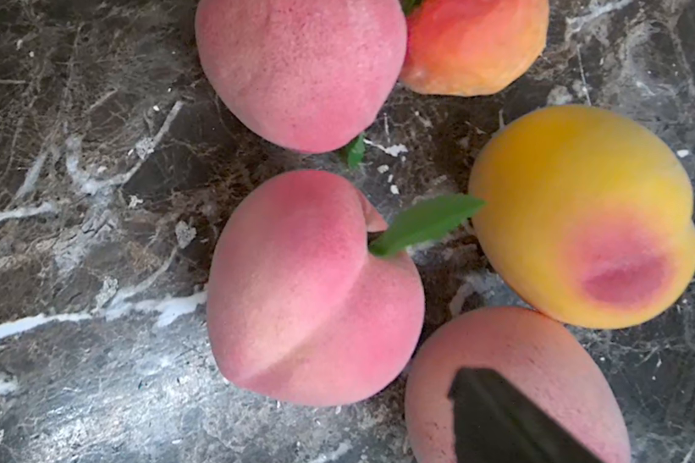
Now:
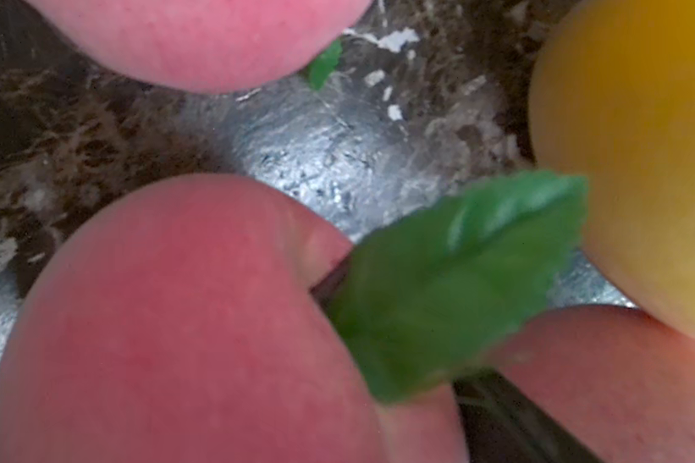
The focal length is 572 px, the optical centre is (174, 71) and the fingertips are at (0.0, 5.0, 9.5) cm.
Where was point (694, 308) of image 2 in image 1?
[536, 285]
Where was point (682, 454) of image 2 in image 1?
[527, 352]
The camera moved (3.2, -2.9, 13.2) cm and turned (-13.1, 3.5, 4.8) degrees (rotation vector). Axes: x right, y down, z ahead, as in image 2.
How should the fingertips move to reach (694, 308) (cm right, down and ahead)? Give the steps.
In image 1: (536, 285)
Lens distortion: small
With the camera's turn undone = (536, 285) rotated by (13.1, -3.5, -4.8) degrees = (483, 114)
Parallax in x = 483 - 694 = -211 px
Pixels from centre = 483 - 174 = 309 px
Depth = (focal length * move right - pixels from centre * move ahead) / parallax = (572 * 3.2 - 309 * 13.2) / (-211) = (1830.4 - 4078.8) / (-211) = -2248.4 / (-211) = 10.7 cm
Right of the camera: about 9.8 cm
Down from the camera: about 4.2 cm
Offset = (right, down, depth) - fingertips = (9.8, 4.2, 10.7) - (0.0, 5.0, 9.5) = (9.8, -0.8, 1.2) cm
Is that point where the fingertips would close? no
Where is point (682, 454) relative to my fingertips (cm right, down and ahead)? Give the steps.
In image 1: (527, 352)
Lens distortion: small
With the camera's turn undone = (527, 352) rotated by (13.1, -3.5, -4.8) degrees = (472, 172)
Parallax in y = 172 - 454 = -282 px
Pixels from centre = 172 - 71 = 101 px
Depth = (focal length * move down - pixels from centre * move ahead) / parallax = (572 * (-2.9) - 101 * 13.2) / (-282) = (-1658.8 - 1333.2) / (-282) = -2992 / (-282) = 10.6 cm
Right of the camera: about 9.5 cm
Down from the camera: about 6.7 cm
Offset = (right, down, depth) - fingertips = (9.5, 6.7, 10.6) - (0.0, 5.0, 9.5) = (9.5, 1.7, 1.1) cm
Is that point where the fingertips would close? no
